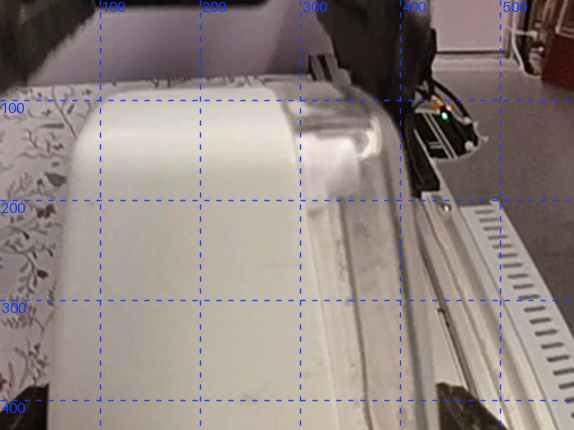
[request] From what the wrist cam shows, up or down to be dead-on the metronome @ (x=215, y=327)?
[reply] up
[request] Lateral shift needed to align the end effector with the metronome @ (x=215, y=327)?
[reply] left by 0.4 cm
